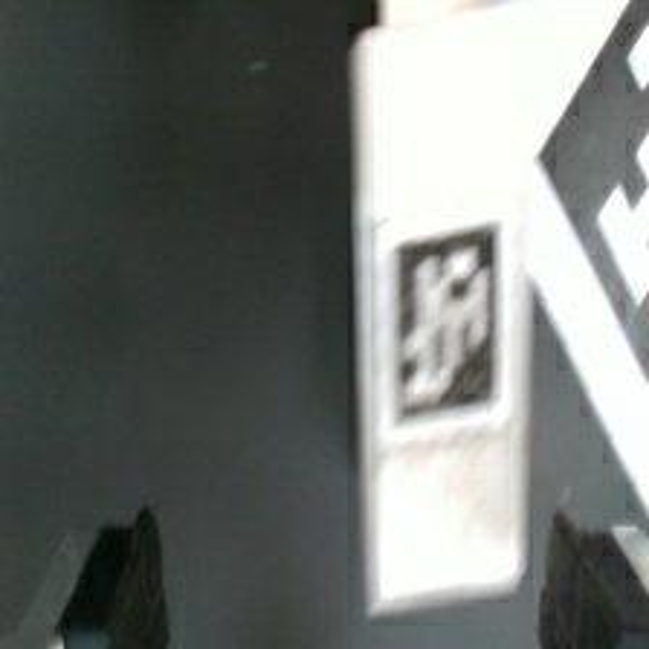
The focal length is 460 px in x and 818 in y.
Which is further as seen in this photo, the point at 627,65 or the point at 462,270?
the point at 627,65

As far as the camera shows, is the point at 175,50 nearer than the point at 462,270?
No

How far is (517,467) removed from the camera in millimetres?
94

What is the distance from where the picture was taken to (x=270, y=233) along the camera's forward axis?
0.12 metres

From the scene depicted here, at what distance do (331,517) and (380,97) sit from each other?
71mm

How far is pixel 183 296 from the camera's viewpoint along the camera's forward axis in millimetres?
119

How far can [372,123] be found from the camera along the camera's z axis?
8.5 centimetres

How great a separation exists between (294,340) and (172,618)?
0.192 ft

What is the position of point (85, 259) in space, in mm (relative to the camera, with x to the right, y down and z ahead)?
(-62, -9, 117)

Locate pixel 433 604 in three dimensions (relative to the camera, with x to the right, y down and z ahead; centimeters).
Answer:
(3.0, 4.6, 13.3)

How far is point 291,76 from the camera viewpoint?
112 mm

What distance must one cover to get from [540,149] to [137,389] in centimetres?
11.0

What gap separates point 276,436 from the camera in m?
0.12

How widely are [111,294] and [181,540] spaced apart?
0.139ft

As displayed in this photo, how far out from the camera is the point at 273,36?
111 mm

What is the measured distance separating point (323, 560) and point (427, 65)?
0.08m

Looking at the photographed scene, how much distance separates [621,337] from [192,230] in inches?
4.51

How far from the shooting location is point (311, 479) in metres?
0.13

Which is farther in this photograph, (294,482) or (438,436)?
(294,482)

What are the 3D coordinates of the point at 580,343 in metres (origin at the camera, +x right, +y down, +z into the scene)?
(0.067, 0.004, 0.123)

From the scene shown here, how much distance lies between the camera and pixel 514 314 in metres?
0.09
